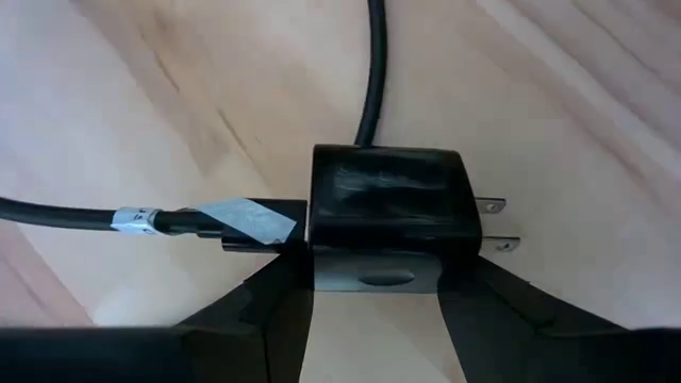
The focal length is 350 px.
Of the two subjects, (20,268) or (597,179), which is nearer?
(597,179)

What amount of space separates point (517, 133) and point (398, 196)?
0.054 meters

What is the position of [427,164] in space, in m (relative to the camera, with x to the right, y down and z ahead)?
(0.021, -0.008, 0.086)

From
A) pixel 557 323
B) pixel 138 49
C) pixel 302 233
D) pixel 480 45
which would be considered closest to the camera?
pixel 557 323

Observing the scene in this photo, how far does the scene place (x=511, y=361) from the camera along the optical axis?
6.5cm

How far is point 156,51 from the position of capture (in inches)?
5.20

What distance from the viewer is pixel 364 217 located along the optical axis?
0.079 meters

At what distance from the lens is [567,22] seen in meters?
0.106

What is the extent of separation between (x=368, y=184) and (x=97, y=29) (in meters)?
0.134

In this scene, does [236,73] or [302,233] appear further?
[236,73]

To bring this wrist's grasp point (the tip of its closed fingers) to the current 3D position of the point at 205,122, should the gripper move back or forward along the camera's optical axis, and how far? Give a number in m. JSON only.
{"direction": "forward", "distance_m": 0.019}

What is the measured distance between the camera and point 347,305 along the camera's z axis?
0.120m

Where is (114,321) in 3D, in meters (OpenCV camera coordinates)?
(-0.092, 0.051, 0.137)

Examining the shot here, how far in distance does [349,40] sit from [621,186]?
9.8 centimetres

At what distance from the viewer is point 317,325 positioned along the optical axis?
122 millimetres

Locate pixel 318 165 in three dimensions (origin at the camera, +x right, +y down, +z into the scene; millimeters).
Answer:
(-6, -7, 86)

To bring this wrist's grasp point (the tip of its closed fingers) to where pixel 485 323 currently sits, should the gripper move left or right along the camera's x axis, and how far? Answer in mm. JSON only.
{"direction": "right", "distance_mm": 21}

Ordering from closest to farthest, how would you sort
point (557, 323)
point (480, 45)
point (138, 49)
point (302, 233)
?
point (557, 323) < point (302, 233) < point (480, 45) < point (138, 49)

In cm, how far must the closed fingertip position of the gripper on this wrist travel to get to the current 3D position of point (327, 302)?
2.7

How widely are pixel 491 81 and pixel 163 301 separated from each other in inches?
5.62

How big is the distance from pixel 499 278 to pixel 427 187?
0.026 meters

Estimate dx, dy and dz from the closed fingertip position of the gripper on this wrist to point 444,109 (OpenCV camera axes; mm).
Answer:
(23, -47, 4)

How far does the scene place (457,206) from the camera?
0.081m

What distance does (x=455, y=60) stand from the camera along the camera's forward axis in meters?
0.112

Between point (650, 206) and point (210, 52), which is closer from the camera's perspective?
point (650, 206)

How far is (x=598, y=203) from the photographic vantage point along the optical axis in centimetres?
10.5

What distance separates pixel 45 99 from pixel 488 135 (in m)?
0.175
